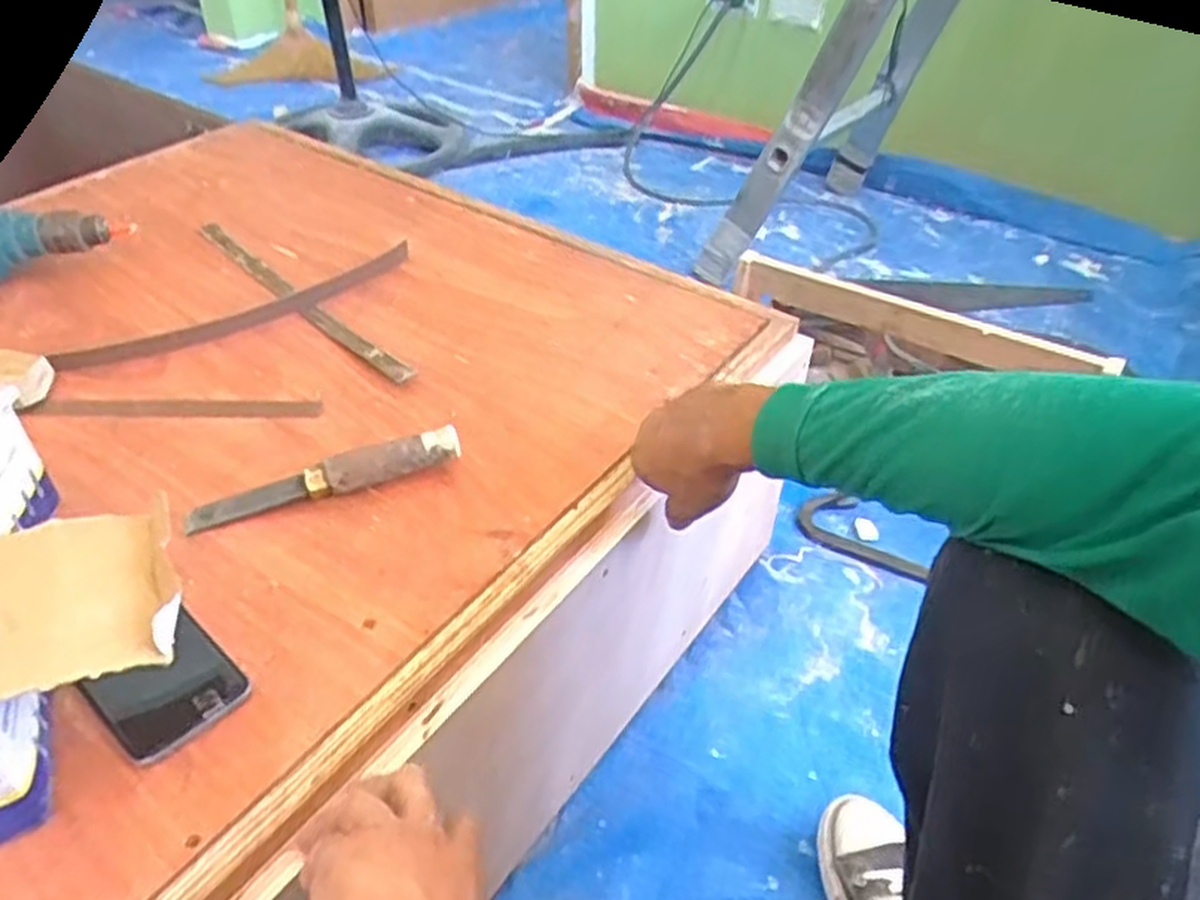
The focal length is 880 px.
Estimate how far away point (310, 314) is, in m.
0.88
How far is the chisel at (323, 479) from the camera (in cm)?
66.4
